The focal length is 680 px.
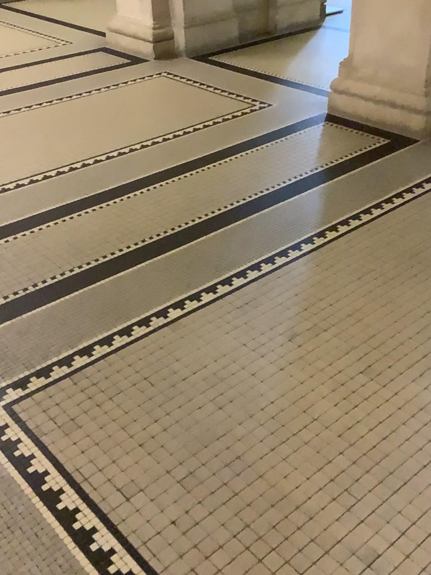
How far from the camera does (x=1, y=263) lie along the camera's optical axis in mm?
2833

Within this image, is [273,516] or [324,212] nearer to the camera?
[273,516]

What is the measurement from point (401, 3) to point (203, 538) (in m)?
3.17

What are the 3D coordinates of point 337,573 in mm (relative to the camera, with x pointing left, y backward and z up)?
(-280, -1612, -654)

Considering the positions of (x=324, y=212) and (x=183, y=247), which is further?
(x=324, y=212)

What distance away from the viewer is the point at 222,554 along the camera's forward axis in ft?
5.44

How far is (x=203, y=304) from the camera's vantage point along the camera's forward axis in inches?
100

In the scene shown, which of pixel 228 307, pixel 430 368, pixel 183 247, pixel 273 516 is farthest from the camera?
pixel 183 247

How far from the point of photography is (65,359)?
7.52 ft

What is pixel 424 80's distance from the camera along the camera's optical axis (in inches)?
150

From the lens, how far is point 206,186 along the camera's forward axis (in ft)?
11.3

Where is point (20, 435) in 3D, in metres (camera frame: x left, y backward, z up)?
(0.56, -2.00, -0.43)

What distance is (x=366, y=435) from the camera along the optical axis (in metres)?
1.97

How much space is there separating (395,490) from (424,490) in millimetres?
73

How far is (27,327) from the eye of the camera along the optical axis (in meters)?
2.45

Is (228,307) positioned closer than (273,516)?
No

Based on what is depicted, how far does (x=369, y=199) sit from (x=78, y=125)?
1998 mm

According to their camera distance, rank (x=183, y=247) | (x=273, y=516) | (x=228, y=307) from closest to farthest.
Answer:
1. (x=273, y=516)
2. (x=228, y=307)
3. (x=183, y=247)

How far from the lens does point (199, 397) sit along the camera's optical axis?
6.96 feet

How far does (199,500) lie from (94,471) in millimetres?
305

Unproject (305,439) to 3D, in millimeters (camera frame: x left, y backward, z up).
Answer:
(-255, -1962, -428)

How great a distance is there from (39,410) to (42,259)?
36.4 inches

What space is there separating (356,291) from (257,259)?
0.44 metres
